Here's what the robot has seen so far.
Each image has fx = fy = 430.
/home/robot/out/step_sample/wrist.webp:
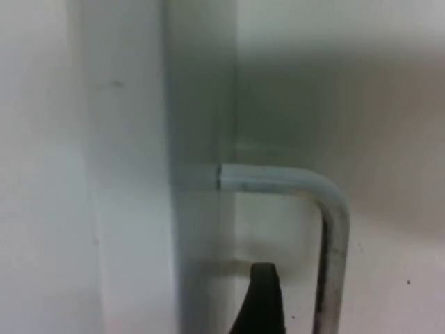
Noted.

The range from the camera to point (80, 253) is one hundred fifty-three millimetres.
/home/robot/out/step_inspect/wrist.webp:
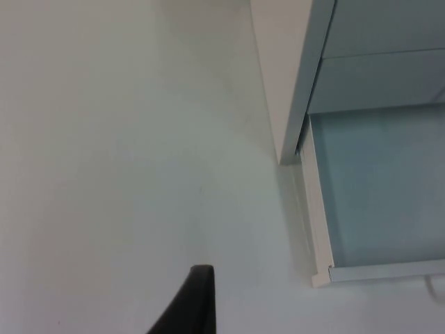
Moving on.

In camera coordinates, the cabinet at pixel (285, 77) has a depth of three hundred eighty-nine millimetres.
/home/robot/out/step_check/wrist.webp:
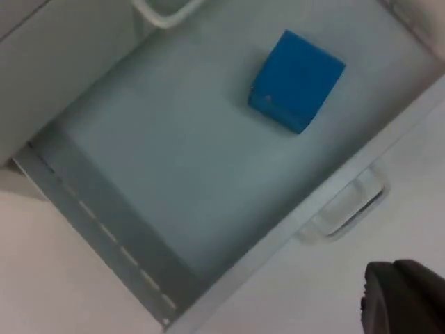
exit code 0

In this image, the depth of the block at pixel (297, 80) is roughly three hundred five millimetres.
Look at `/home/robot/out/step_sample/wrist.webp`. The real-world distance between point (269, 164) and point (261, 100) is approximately nineteen millimetres.
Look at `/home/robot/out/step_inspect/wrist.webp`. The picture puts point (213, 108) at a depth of five hundred twenty-five millimetres.
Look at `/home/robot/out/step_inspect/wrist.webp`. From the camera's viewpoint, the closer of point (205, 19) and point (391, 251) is point (391, 251).
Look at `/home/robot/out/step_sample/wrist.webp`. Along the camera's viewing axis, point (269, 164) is one hundred twenty-five millimetres out.
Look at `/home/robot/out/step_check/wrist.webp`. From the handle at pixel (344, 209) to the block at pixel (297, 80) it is one hundred nine millimetres.
